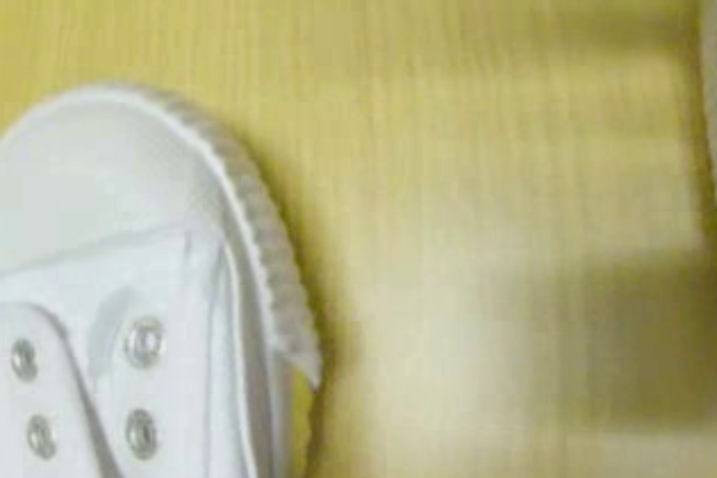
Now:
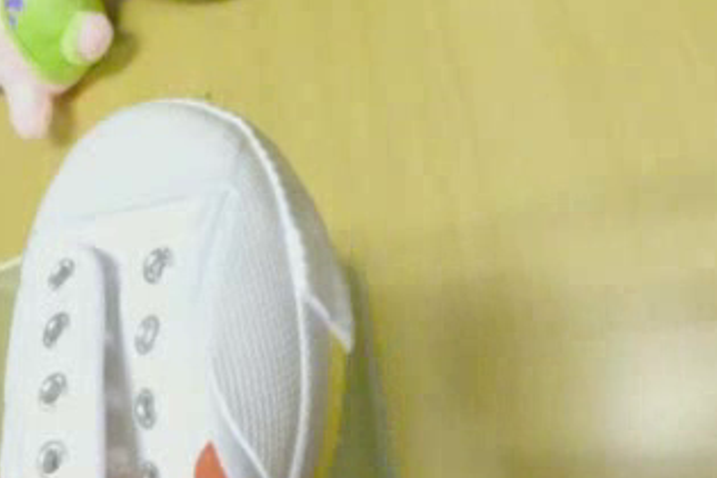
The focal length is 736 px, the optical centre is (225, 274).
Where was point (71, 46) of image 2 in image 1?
out of view
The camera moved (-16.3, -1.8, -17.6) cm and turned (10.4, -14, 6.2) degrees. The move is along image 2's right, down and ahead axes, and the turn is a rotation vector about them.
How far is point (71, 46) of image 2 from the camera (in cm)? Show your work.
In image 1: out of view, so can't triangulate
Depth: about 62.5 cm
